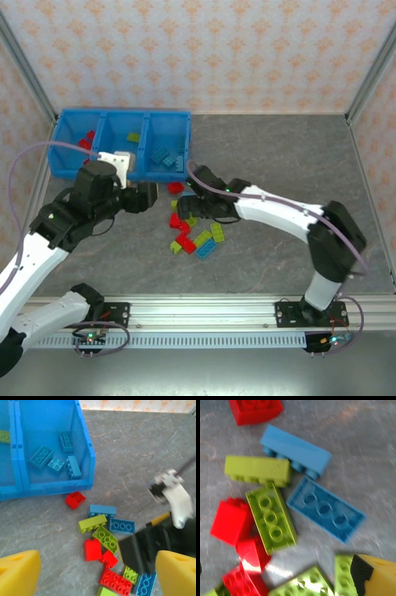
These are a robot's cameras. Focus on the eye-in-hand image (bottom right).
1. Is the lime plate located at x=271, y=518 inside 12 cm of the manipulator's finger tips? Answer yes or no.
yes
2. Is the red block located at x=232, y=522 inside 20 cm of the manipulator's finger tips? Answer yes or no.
yes
